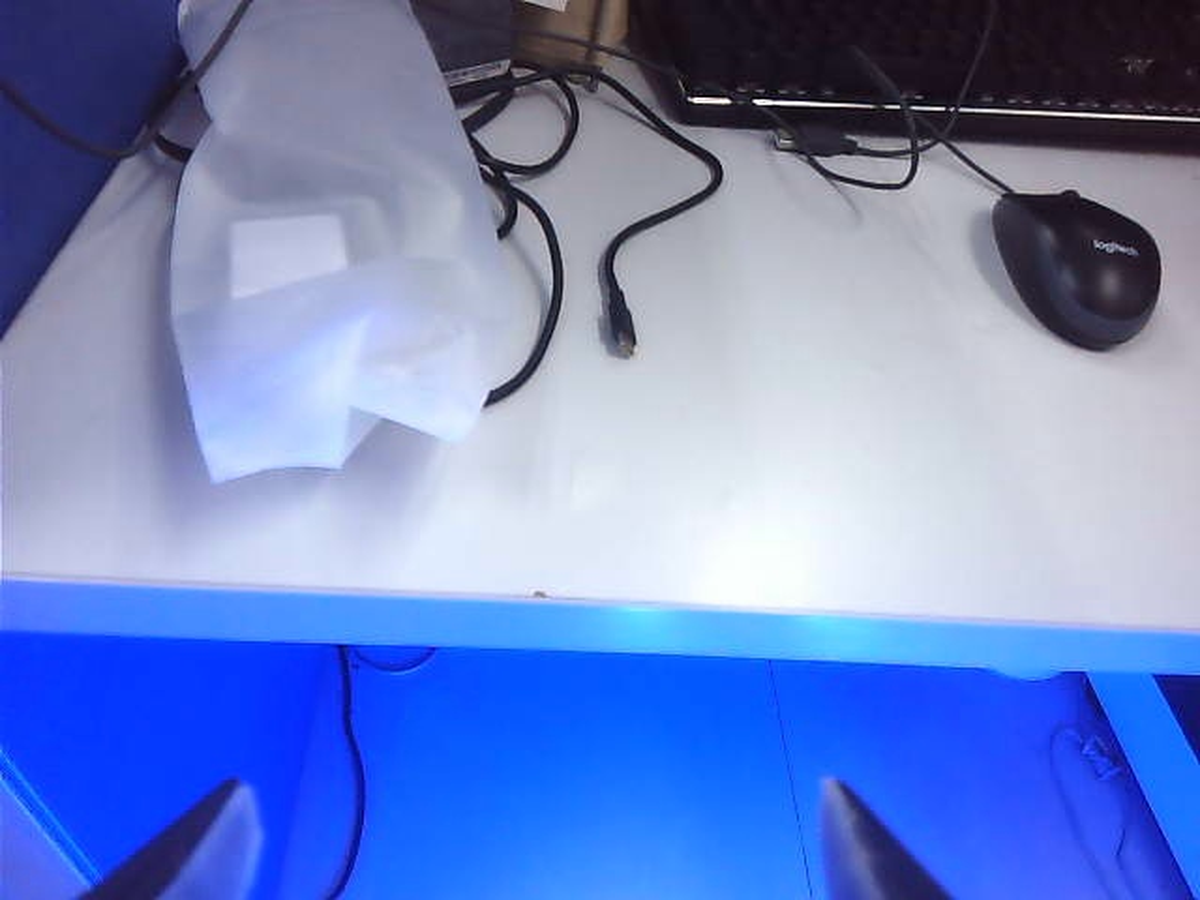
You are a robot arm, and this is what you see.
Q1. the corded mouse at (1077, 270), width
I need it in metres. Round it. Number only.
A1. 0.06

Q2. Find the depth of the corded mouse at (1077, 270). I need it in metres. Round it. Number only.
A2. 0.36

